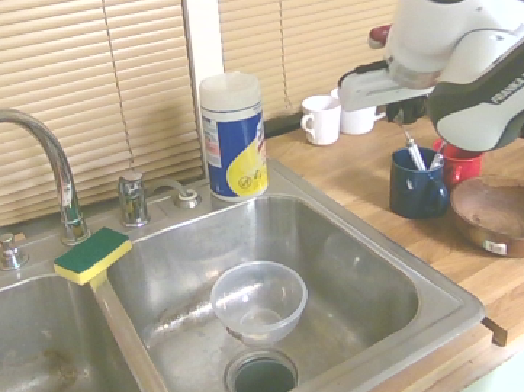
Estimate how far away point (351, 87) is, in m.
0.766
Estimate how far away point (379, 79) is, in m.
0.759
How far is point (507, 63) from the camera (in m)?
0.523
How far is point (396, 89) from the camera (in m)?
0.788
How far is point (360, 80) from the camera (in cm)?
76.1
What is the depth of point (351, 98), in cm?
77.6
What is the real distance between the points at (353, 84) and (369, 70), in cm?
3.0
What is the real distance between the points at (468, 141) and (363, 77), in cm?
19.0
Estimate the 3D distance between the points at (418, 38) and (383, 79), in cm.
11.8
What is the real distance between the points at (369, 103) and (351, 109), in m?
0.025
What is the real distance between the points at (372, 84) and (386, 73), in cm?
2.6
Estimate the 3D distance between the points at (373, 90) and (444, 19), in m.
0.178
